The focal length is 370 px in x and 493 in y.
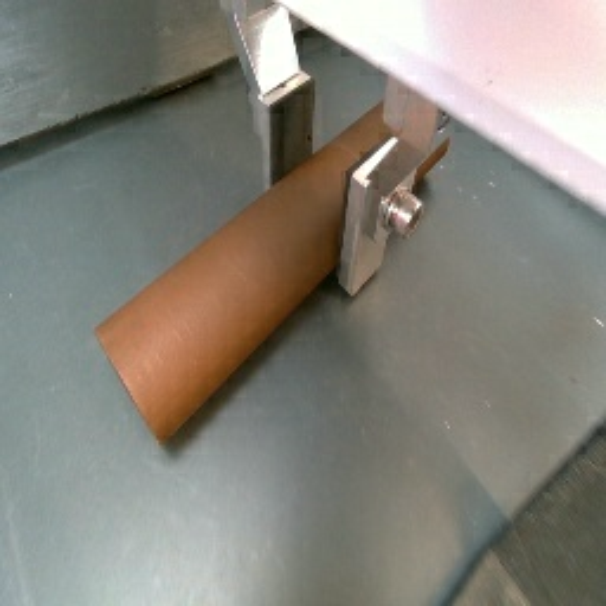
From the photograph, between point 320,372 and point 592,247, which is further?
point 592,247

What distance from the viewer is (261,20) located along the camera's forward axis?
0.13 meters

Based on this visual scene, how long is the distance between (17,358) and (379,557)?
0.412ft

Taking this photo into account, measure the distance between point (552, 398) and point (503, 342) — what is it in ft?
0.07

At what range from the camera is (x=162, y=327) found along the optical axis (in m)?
0.11

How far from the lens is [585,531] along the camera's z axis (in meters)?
0.08

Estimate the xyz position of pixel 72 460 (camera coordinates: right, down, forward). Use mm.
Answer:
(-67, 35, 109)

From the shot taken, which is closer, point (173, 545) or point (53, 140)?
point (173, 545)

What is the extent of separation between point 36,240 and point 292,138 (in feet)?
0.36

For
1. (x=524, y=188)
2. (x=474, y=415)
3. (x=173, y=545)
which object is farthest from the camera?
(x=524, y=188)

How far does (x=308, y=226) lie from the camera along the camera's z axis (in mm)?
135

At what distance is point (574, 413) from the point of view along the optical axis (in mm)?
121

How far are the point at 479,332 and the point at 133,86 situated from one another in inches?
7.25

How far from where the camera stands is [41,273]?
0.466 ft

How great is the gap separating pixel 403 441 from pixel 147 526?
0.253 ft

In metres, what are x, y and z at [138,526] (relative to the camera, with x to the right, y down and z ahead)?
(-0.043, 0.046, 0.102)

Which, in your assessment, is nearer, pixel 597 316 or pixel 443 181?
pixel 597 316

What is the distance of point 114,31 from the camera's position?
0.598 feet

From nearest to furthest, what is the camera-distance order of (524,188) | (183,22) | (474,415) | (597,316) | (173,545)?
1. (173,545)
2. (474,415)
3. (597,316)
4. (524,188)
5. (183,22)

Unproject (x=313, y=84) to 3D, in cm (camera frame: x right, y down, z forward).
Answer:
(0.7, -6.5, 14.5)

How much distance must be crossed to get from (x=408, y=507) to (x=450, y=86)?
8.4cm

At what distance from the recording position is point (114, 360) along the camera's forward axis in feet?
0.34

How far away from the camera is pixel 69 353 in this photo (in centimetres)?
12.6
